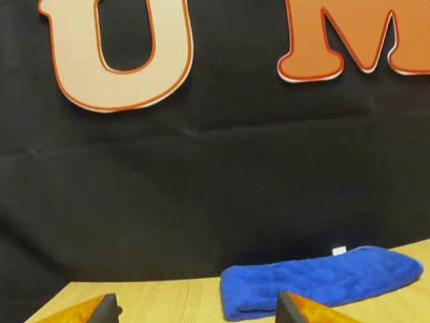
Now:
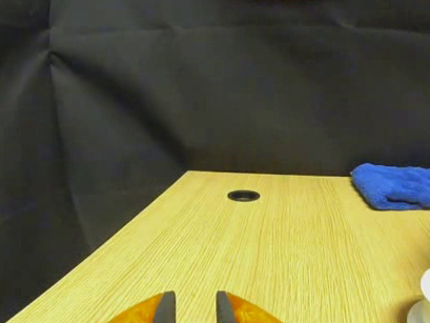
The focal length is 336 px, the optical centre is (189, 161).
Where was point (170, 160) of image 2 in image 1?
[50, 274]
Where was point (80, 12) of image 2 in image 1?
out of view
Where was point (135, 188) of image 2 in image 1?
[23, 301]
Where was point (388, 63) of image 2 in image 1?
[239, 161]
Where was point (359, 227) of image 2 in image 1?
out of view
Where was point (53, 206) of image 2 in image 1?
out of view
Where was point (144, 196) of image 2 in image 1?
[32, 307]
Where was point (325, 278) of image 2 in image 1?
out of view
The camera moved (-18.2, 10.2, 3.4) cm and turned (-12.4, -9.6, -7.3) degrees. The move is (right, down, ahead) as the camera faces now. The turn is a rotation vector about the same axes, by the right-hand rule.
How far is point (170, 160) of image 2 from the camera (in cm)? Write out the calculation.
Match in image 1: (50, 274)
Lens distortion: too large to triangulate
Depth by eye ≈ 71.6 cm
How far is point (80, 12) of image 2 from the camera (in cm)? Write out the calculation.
Match in image 1: out of view, so can't triangulate
Depth by eye ≈ 62.9 cm
